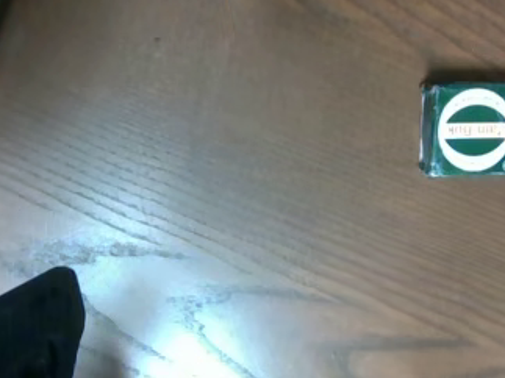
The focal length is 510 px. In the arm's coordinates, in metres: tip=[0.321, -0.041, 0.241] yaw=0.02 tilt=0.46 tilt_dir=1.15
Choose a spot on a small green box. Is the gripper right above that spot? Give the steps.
Small green box: pixel (469, 110)
Going straight down, the gripper lands at: (242, 153)
Offset right in the image ≈ 0.150 m
Offset up in the image ≈ 0.032 m
Image right, in the arm's axes = (cos(yaw), sin(yaw)) = (cos(0.02), sin(0.02)) = (1.000, 0.020)
Image up, in the arm's axes = (-sin(yaw), cos(yaw)) = (-0.020, 1.000)
Move = offset right · image right + offset up · image up = 0.150 · (1.000, 0.020) + 0.032 · (-0.020, 1.000) = (0.149, 0.035) m
Goal = tip + move = (0.321, -0.041) + (0.149, 0.035) = (0.470, -0.006) m
Distance to move = √(0.149² + 0.035²) = 0.153 m
Lined up (within 0.02 m)? 0.153 ≥ 0.02, so no
